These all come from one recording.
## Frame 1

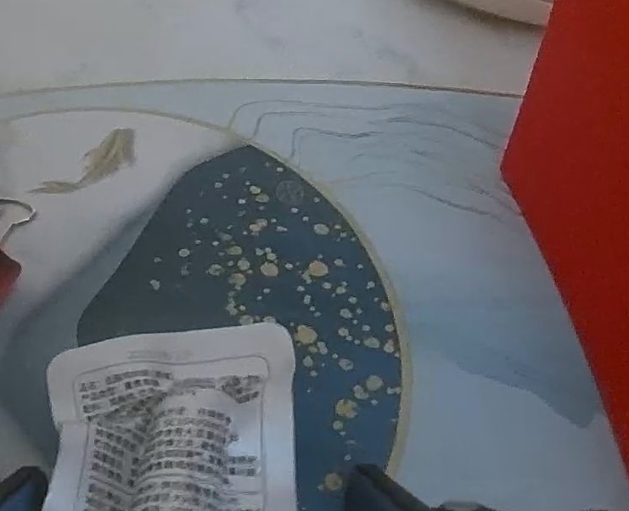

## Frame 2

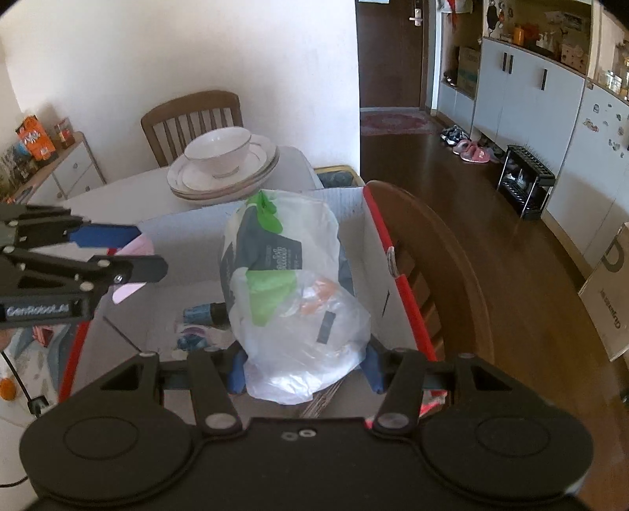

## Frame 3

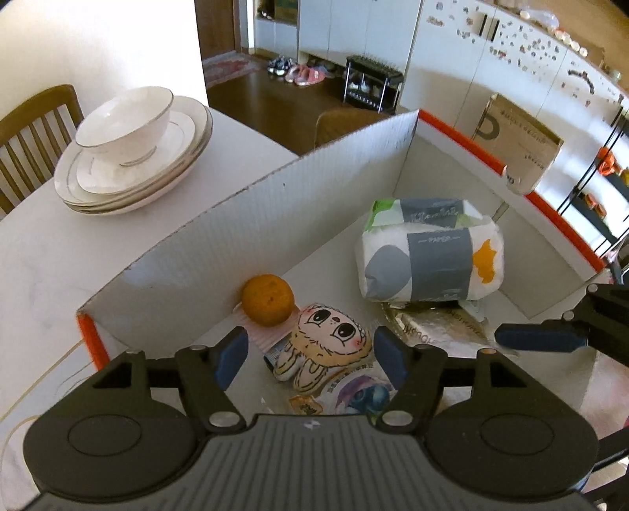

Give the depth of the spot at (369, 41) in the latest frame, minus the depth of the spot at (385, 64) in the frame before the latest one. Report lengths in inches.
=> -28.6 inches
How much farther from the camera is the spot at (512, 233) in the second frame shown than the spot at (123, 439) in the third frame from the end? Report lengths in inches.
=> 48.1 inches
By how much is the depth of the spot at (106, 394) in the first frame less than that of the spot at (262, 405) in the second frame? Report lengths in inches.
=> 3.2 inches
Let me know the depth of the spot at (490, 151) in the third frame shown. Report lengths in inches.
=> 49.9 inches
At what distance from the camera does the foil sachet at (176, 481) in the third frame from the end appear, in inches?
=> 5.9 inches
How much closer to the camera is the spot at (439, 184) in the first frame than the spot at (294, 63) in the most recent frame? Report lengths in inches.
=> 69.6 inches
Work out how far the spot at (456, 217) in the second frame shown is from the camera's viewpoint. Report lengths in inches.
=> 59.3 inches
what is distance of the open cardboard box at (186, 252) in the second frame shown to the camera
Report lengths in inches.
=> 12.6 inches
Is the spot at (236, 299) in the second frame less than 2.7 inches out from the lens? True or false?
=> false
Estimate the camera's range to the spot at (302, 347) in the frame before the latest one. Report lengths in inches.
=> 4.2 inches
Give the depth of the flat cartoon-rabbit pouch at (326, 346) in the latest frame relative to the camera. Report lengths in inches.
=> 6.5 inches
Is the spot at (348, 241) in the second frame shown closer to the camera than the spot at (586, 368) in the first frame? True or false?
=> false
